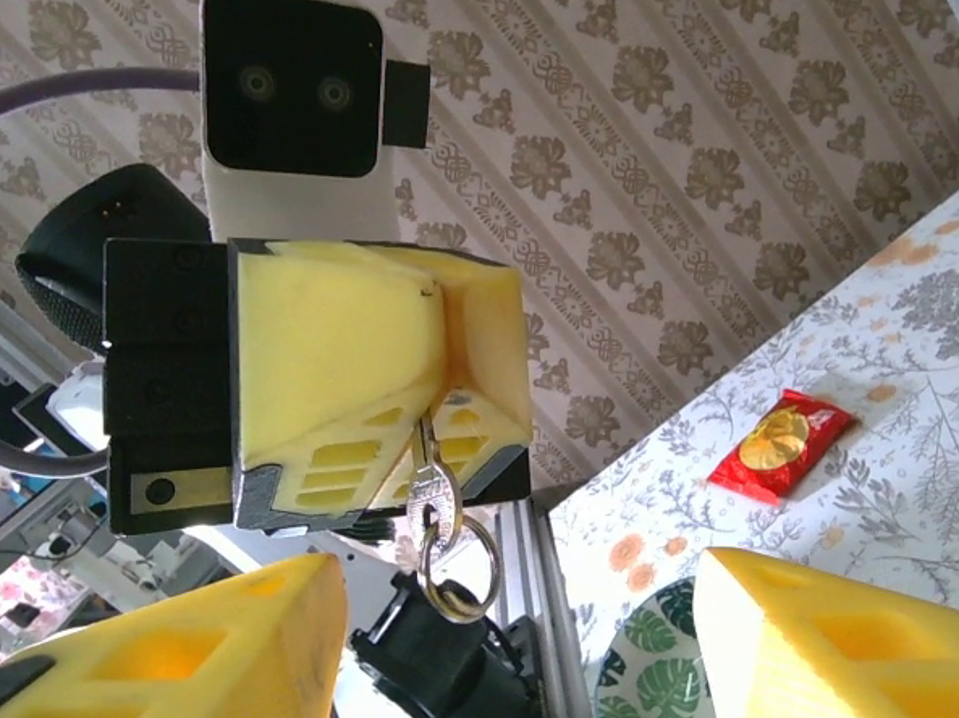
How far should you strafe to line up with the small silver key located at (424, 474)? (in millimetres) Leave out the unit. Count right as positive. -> -15
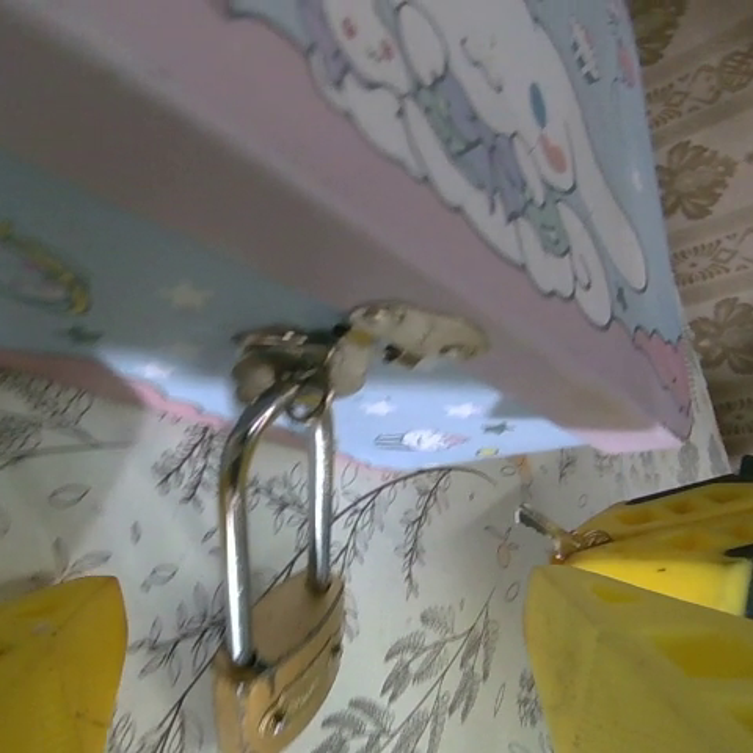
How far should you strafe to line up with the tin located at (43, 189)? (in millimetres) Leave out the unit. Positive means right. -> -25
